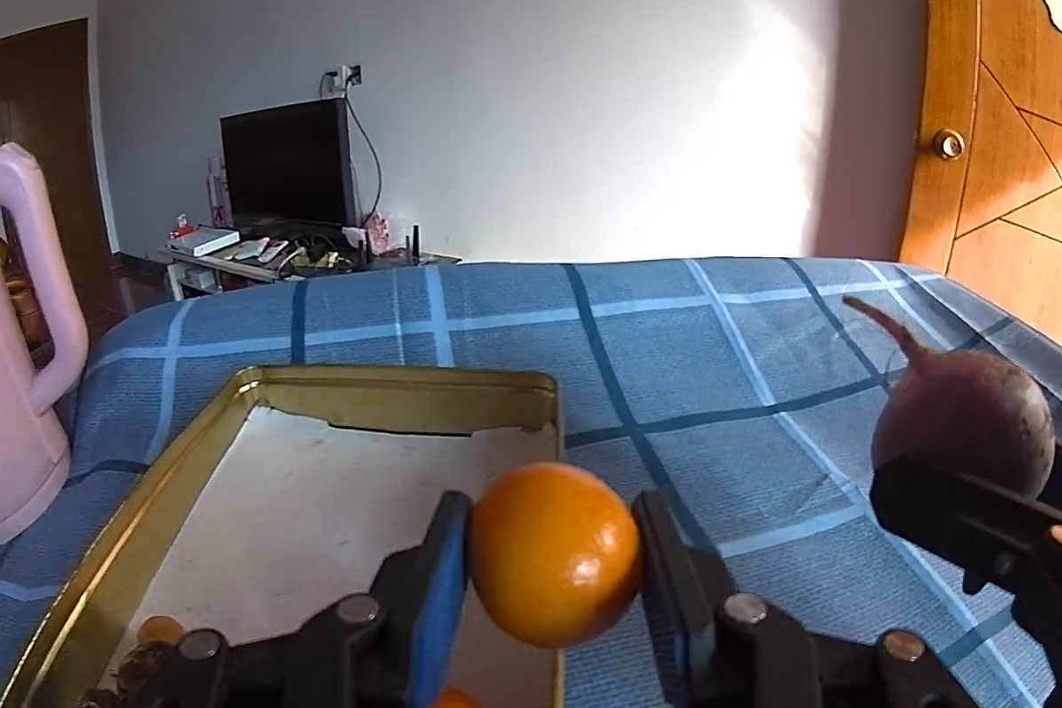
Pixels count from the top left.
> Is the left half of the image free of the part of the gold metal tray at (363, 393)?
No.
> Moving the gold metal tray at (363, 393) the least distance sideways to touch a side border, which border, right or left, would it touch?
Left.
